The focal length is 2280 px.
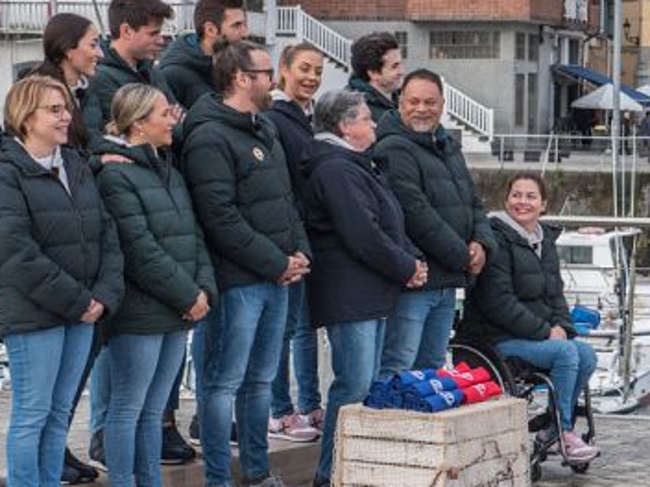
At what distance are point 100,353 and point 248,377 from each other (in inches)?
27.1

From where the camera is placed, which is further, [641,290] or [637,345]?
[637,345]

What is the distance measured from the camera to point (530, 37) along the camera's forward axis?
60299mm

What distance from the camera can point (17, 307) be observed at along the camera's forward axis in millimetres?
8006

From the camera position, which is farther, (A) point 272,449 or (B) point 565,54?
(B) point 565,54

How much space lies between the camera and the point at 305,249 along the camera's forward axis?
29.6 ft

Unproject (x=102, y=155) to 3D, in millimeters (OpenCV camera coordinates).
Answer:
(-816, -322, 8411)

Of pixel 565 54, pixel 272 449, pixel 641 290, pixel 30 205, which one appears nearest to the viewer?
pixel 30 205

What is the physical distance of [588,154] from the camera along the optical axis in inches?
2202

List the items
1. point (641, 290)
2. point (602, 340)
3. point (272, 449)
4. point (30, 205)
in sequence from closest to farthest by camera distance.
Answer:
1. point (30, 205)
2. point (272, 449)
3. point (641, 290)
4. point (602, 340)

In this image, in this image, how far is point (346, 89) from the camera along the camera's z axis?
9787 mm

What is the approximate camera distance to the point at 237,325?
887 centimetres

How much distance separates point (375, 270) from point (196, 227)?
0.95m

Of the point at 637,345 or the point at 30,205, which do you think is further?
the point at 637,345

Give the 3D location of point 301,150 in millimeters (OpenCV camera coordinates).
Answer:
(-95, -385, 9420)

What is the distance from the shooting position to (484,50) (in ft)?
193

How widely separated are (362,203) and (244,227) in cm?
60

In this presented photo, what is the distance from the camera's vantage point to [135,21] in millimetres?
9034

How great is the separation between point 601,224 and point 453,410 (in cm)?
272

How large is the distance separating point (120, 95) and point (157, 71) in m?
1.08

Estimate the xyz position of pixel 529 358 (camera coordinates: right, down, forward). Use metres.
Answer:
(0.90, 0.51, 10.08)

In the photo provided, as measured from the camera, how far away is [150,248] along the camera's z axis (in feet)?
27.4

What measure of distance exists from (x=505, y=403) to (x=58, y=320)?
1922 mm
